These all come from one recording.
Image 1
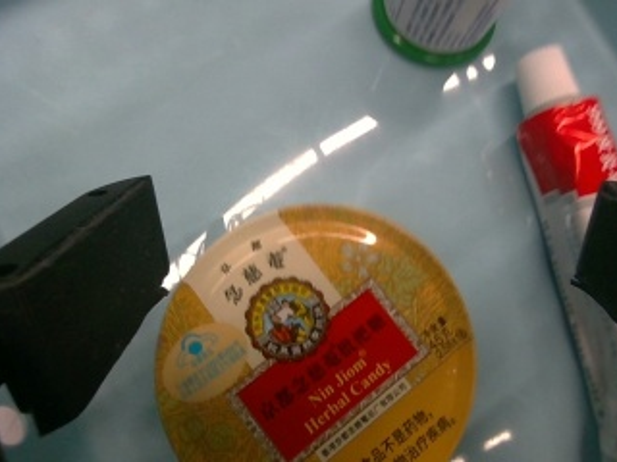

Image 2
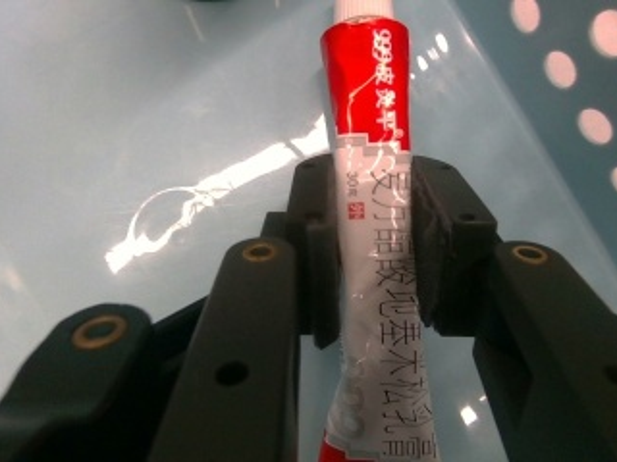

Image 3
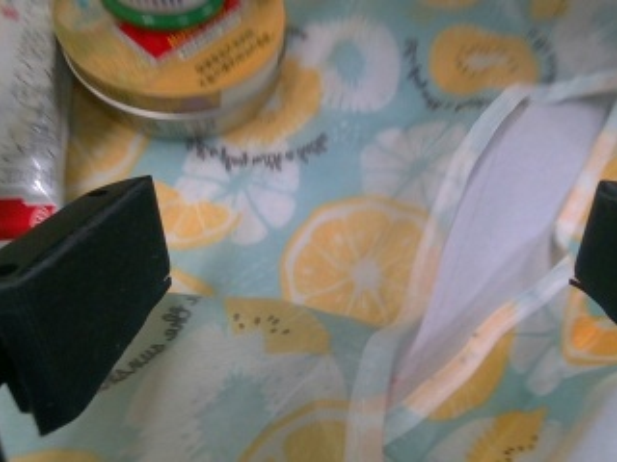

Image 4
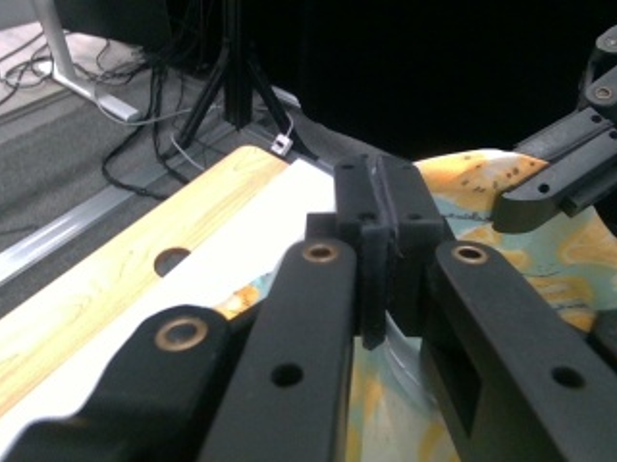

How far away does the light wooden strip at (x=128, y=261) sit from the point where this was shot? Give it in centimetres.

Approx. 52.6 centimeters.

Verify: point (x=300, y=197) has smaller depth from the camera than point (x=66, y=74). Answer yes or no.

Yes.

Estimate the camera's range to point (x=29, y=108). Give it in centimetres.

Approx. 162.1 centimeters.

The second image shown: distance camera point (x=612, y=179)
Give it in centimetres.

Approx. 9.1 centimeters.

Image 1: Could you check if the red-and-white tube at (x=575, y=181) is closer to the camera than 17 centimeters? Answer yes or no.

Yes.

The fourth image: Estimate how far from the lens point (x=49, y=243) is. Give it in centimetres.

Approx. 124.8 centimeters.

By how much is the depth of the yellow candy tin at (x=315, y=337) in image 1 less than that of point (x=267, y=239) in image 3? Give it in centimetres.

4.3 centimeters.

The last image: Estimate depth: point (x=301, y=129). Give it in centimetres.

Approx. 176.6 centimeters.

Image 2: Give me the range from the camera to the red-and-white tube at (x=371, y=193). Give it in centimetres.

Approx. 8.5 centimeters.

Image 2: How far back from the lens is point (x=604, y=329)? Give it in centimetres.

Approx. 5.8 centimeters.

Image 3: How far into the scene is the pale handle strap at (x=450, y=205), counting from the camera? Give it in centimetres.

Approx. 13.9 centimeters.

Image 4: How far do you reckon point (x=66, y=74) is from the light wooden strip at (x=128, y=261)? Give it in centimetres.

Approx. 152.6 centimeters.

